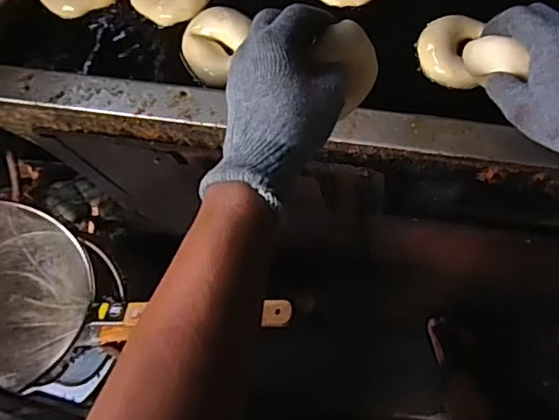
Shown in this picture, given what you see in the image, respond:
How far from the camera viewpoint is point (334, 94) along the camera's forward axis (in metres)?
0.37

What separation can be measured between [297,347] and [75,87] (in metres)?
0.85

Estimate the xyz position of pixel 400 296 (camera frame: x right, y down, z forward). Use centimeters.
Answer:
(27.7, 19.2, 121.7)

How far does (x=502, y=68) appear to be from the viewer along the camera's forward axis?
0.39 meters

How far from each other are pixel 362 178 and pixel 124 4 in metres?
0.37

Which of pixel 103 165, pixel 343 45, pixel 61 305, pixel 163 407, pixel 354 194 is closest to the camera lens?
pixel 163 407

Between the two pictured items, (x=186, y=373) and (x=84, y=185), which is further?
(x=84, y=185)

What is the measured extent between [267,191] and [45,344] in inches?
31.37

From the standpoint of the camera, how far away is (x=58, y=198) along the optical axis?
136.2cm

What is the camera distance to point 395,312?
1.23m

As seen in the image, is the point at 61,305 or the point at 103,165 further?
the point at 103,165

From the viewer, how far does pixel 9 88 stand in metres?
0.64

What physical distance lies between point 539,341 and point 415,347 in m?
0.27

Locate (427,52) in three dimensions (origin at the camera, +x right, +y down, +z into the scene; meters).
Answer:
(0.175, -0.186, 0.597)

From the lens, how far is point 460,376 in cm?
115.2

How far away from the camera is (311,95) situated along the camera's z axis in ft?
1.19

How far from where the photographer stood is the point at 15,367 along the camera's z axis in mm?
1040

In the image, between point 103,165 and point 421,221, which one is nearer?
point 421,221

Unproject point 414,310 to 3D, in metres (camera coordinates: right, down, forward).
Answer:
(0.307, 0.224, 1.209)

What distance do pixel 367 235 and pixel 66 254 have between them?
53.9 centimetres

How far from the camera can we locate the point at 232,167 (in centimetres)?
34.8

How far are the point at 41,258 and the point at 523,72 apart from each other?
0.90 meters

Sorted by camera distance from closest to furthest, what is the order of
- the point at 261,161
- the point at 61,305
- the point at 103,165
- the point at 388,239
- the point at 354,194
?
1. the point at 261,161
2. the point at 354,194
3. the point at 388,239
4. the point at 61,305
5. the point at 103,165
